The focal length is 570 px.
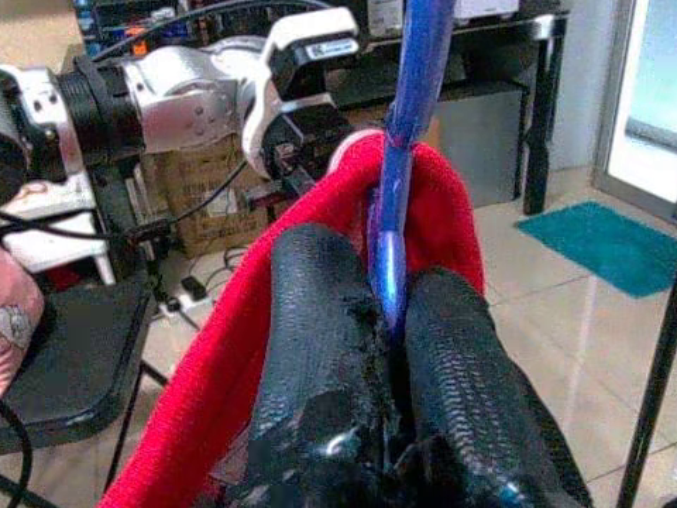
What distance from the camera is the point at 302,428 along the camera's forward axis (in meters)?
0.058

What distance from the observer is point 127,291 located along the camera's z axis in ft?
3.368

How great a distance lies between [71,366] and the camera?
0.889 metres

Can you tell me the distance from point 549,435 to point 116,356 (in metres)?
0.928

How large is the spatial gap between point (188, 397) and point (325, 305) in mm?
50

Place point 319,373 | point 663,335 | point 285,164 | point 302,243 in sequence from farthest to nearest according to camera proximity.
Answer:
point 663,335
point 285,164
point 302,243
point 319,373

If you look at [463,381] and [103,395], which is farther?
[103,395]

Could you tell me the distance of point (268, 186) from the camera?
0.339m

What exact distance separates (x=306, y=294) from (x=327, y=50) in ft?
0.800

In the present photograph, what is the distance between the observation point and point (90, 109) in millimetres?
333

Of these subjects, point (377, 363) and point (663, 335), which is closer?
point (377, 363)

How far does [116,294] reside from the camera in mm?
1020

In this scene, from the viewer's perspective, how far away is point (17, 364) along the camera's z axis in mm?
874

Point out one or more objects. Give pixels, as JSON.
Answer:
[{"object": "blue hanger", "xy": [411, 110]}]

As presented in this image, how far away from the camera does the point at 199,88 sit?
0.344 meters

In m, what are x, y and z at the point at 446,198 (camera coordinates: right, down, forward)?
(0.020, -0.011, 0.108)

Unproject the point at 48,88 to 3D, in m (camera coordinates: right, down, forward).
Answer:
(-0.170, -0.097, 0.327)
